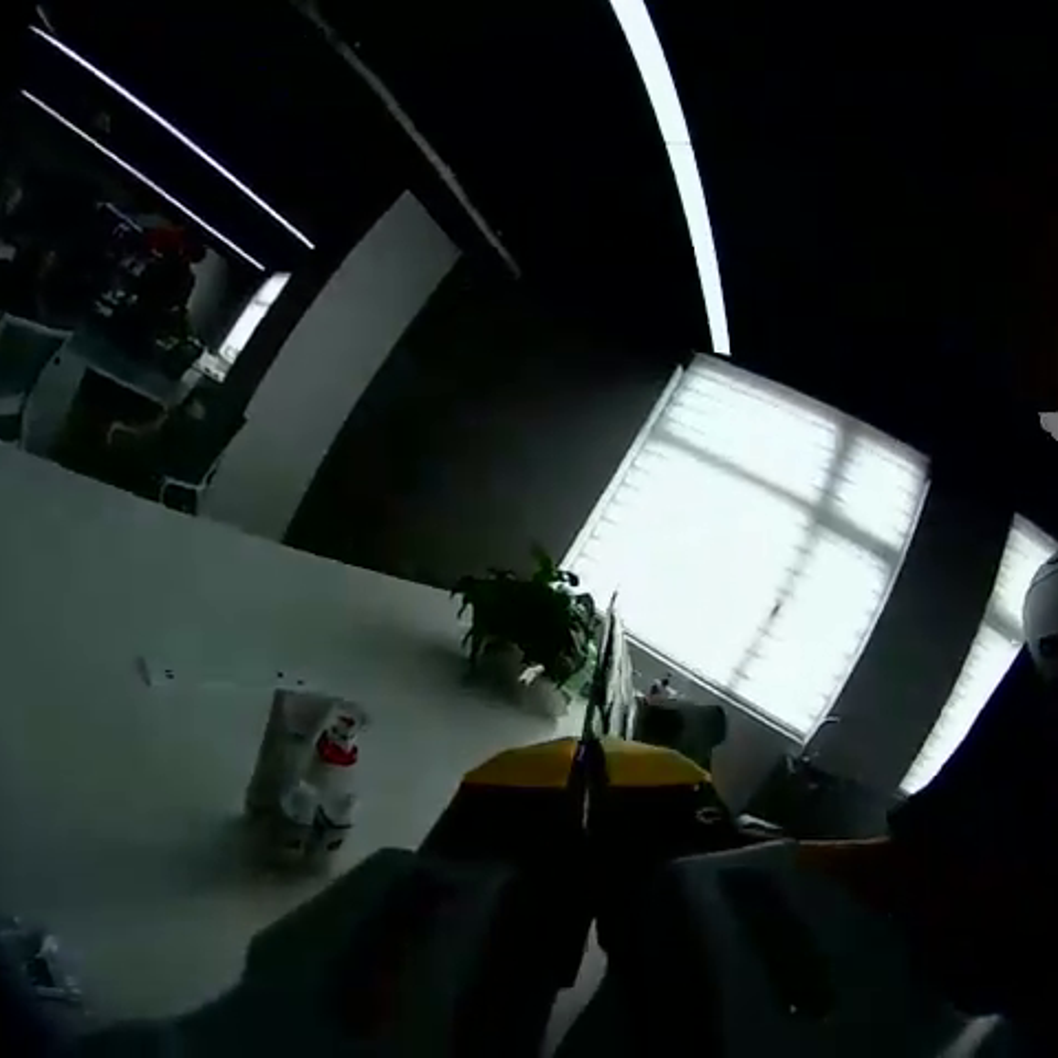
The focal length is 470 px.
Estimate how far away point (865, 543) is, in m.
2.215
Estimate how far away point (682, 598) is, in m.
2.549
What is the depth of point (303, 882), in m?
0.288
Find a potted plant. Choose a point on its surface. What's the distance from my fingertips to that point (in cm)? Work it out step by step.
Where the fingertips would meet: pixel (552, 708), depth ≈ 12.4 cm
Potted plant: pixel (532, 638), depth ≈ 112.8 cm
Forward = object depth - fingertip depth = 112.8 - 12.4 = 100.4 cm
Right of the fingertips ≈ -6.9 cm
Down from the fingertips ≈ 21.9 cm
Straight-line distance = √(forward² + right² + down²) = √(100.4² + (-6.9)² + 21.9²) = 103.0 cm
